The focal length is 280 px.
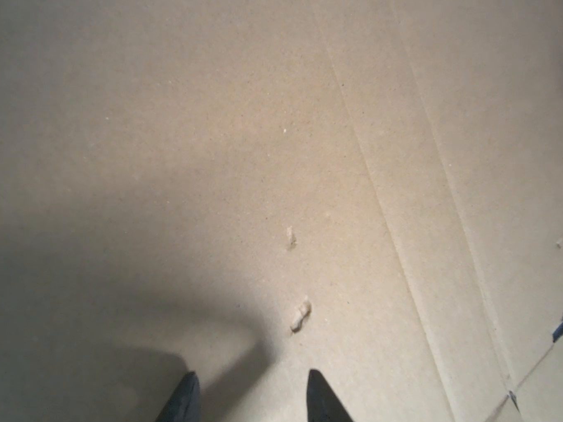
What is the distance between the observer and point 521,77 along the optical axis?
20.7 cm

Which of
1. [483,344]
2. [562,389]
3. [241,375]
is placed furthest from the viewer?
[562,389]

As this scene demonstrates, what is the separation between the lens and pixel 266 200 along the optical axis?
0.114 meters

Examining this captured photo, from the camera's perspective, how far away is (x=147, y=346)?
90 millimetres

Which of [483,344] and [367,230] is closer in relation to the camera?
[367,230]

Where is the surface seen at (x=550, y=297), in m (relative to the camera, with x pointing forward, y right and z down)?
(0.203, 0.175, 0.054)

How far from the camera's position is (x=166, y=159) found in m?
0.098

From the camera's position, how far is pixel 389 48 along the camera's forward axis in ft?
0.503

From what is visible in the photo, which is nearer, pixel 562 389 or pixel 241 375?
pixel 241 375

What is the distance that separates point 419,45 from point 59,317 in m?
0.202

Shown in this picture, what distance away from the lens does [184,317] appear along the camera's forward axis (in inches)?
3.79

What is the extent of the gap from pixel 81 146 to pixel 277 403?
0.381 ft

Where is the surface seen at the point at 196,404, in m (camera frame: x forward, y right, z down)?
(0.082, -0.027, 0.056)

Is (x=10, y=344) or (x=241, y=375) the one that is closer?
(x=10, y=344)

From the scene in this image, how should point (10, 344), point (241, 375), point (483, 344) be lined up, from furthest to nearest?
point (483, 344) → point (241, 375) → point (10, 344)

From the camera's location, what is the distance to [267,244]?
0.371 ft

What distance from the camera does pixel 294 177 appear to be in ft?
0.398

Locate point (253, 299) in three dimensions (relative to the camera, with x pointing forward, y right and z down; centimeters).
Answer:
(10.9, -1.2, 3.3)

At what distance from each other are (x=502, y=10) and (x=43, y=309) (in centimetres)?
28.9

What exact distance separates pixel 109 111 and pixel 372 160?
0.377ft

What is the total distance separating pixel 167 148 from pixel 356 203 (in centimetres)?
8.7

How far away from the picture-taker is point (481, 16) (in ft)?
0.629
